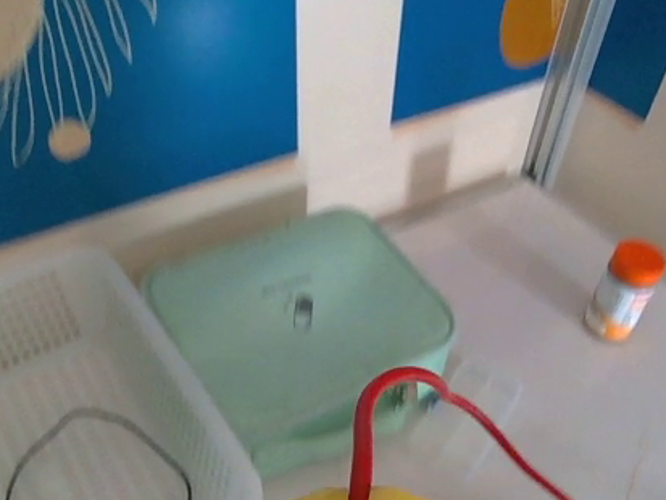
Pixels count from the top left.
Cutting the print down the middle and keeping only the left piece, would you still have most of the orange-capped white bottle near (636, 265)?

no

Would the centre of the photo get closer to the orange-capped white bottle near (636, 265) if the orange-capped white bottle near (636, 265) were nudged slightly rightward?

no

